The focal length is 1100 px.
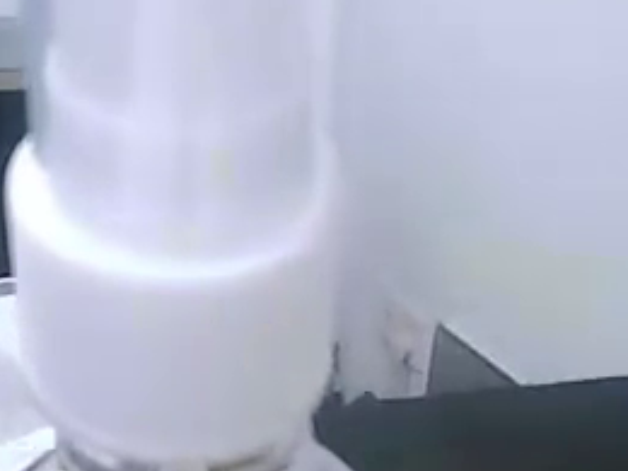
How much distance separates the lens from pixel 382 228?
1.688 metres

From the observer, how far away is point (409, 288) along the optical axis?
1.633 m

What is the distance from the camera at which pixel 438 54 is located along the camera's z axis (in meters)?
1.503

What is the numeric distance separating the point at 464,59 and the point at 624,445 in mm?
993

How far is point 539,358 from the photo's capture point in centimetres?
133.6

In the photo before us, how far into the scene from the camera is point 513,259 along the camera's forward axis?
1.374m

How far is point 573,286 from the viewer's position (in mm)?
1265

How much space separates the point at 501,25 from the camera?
1360mm

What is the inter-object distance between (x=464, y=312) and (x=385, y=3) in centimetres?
46.1

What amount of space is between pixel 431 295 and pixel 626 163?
460mm

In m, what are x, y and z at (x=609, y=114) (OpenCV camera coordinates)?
(0.297, -0.119, 1.185)

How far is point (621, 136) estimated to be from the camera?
3.841 feet

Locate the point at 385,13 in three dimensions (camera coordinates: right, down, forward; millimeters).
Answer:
(98, -312, 1634)

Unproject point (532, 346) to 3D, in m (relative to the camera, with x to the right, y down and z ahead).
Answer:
(0.260, 0.135, 1.352)

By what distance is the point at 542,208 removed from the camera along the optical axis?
4.299 feet
